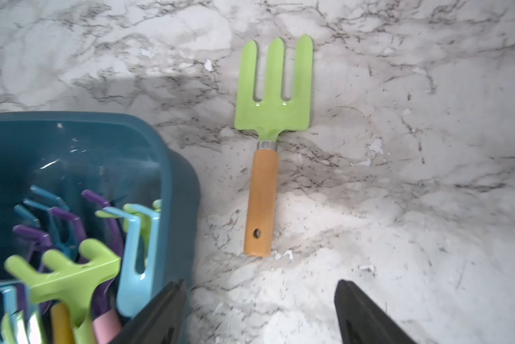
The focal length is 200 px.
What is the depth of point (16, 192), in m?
0.22
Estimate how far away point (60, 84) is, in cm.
26.1
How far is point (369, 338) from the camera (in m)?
0.07
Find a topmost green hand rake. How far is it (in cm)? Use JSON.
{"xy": [270, 116], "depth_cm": 18.6}
